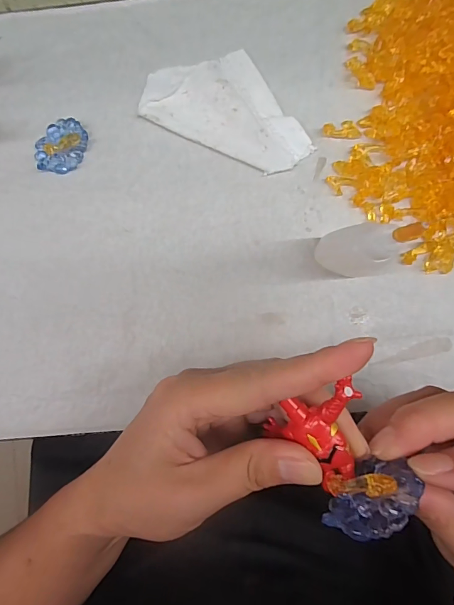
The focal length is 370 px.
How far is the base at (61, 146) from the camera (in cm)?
23.9
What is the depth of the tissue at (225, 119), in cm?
23.5
